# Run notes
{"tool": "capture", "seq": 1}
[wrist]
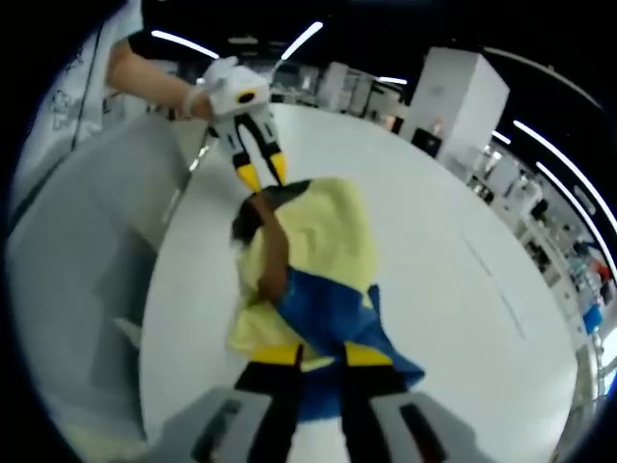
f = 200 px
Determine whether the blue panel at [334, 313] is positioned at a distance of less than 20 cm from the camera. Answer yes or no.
Yes.

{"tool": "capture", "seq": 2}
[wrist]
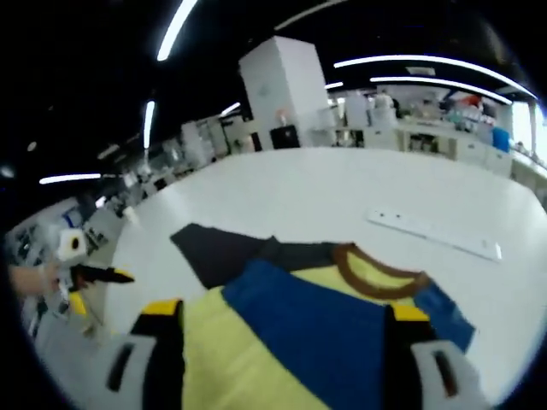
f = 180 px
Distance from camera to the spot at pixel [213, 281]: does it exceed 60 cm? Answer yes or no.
No.

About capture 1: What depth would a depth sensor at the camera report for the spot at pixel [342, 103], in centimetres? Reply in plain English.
Along the camera's viewing axis, the spot at pixel [342, 103] is 475.7 cm out.

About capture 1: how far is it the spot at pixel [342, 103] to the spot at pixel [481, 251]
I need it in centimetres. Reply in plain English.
The spot at pixel [481, 251] lies at a distance from the spot at pixel [342, 103] of about 610.3 cm.

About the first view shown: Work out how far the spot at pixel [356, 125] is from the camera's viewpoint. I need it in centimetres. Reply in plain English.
The distance from the camera to the spot at pixel [356, 125] is 111.8 cm.

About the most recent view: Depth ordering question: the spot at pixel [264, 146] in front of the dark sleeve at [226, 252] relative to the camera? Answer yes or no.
No.

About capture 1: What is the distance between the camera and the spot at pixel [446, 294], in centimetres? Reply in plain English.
The spot at pixel [446, 294] is at a depth of 25.0 cm.

